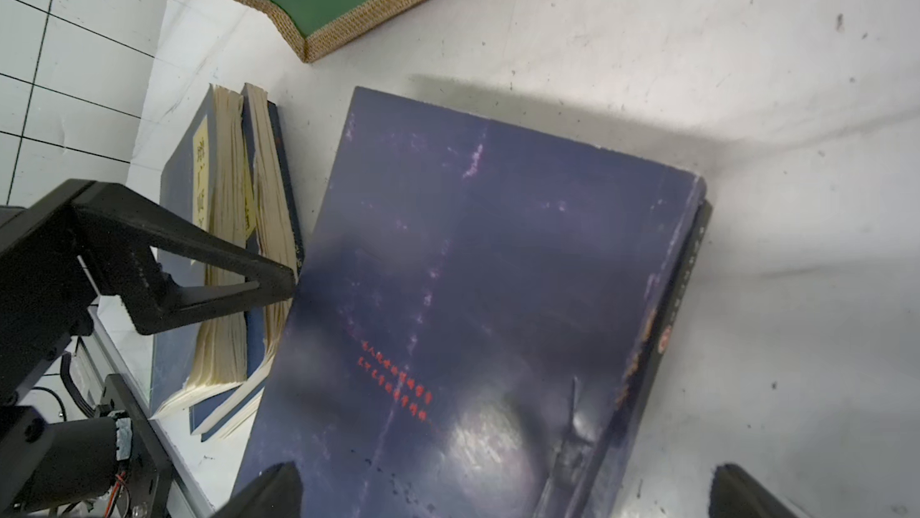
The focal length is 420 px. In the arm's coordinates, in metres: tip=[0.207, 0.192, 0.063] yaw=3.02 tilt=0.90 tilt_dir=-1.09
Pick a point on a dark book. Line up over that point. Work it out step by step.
Dark book: pixel (498, 256)
Where the gripper would land: (560, 463)
Offset right in the image ≈ -0.018 m
Offset up in the image ≈ 0.056 m
Image right, in the arm's axes = (cos(yaw), sin(yaw)) = (cos(3.02), sin(3.02)) = (-0.993, 0.121)
Image up, in the arm's axes = (-sin(yaw), cos(yaw)) = (-0.121, -0.993)
Move = offset right · image right + offset up · image up = -0.018 · (-0.993, 0.121) + 0.056 · (-0.121, -0.993) = (0.011, -0.058) m
Goal = tip + move = (0.207, 0.192) + (0.011, -0.058) = (0.218, 0.134) m
Distance to move = √(0.011² + (-0.058)²) = 0.059 m
Already lined up (within 0.02 m)? 0.059 ≥ 0.02, so no
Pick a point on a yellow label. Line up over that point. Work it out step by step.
Yellow label: pixel (203, 131)
Where the gripper would land: (560, 463)
Offset right in the image ≈ -0.259 m
Offset up in the image ≈ 0.164 m
Image right, in the arm's axes = (cos(yaw), sin(yaw)) = (cos(3.02), sin(3.02)) = (-0.993, 0.121)
Image up, in the arm's axes = (-sin(yaw), cos(yaw)) = (-0.121, -0.993)
Move = offset right · image right + offset up · image up = -0.259 · (-0.993, 0.121) + 0.164 · (-0.121, -0.993) = (0.237, -0.194) m
Goal = tip + move = (0.207, 0.192) + (0.237, -0.194) = (0.444, -0.002) m
Distance to move = √(0.237² + (-0.194)²) = 0.306 m
Already lined up (within 0.02 m)? 0.306 ≥ 0.02, so no
